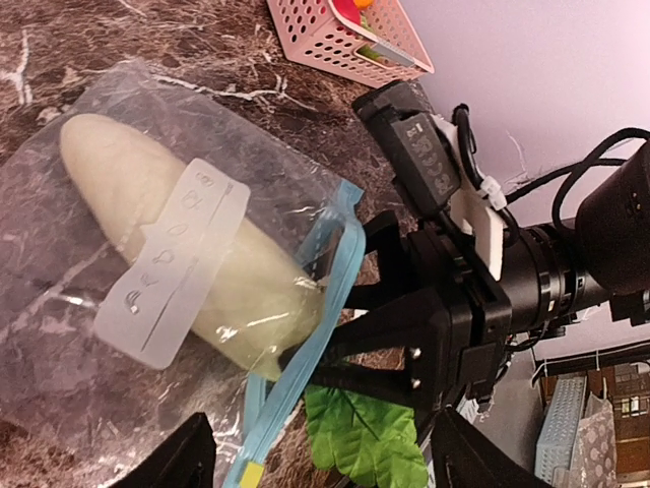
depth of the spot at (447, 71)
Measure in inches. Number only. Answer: 24.4
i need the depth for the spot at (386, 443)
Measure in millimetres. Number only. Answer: 169
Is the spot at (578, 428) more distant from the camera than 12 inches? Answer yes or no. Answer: yes
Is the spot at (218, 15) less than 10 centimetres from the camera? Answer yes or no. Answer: no
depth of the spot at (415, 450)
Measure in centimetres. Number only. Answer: 17.0
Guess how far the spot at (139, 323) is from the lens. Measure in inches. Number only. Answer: 4.7
